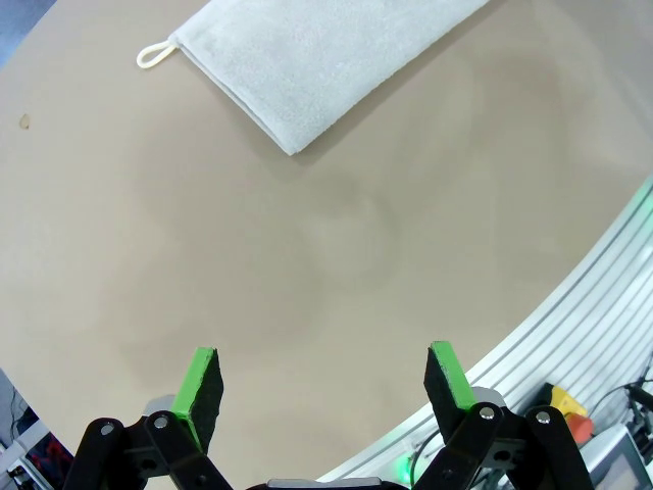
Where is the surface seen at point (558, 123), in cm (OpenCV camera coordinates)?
(22.6, -12.4, 29.4)

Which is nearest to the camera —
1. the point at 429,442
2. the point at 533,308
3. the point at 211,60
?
the point at 211,60

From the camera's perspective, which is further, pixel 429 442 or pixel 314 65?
pixel 429 442

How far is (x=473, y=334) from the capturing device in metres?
0.317

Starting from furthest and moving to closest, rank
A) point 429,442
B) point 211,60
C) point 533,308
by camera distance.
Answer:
point 429,442
point 533,308
point 211,60

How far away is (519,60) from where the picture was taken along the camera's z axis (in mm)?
286

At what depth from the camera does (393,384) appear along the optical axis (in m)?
0.322

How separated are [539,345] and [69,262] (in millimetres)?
597

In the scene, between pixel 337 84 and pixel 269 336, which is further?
pixel 269 336

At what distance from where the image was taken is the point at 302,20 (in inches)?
11.04

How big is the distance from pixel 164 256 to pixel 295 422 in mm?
194

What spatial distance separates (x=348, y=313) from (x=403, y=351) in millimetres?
62

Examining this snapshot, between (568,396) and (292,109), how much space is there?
516 mm

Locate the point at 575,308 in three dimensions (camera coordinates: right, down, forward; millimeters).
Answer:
(372, 86, 458)

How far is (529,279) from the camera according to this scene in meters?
0.312

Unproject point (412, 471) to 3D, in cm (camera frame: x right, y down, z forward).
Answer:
(12.9, 32.5, 47.0)

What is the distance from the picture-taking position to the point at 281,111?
11.47 inches

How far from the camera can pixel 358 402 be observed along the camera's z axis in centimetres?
32.4

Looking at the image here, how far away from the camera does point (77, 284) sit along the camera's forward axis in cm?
30.7

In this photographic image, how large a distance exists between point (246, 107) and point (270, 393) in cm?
25.3

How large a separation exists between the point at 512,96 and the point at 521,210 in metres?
0.107

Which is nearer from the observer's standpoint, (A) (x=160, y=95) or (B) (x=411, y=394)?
(A) (x=160, y=95)

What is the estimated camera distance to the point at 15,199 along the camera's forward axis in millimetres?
294
